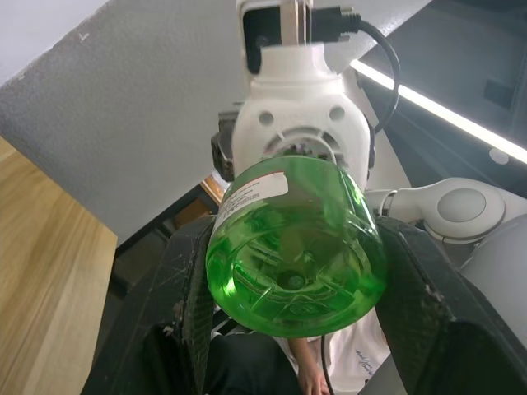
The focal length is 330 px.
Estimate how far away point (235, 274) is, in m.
0.079
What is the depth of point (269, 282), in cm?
8.0
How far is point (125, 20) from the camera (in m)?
0.559
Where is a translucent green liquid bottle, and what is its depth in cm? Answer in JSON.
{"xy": [297, 262], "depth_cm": 7.7}
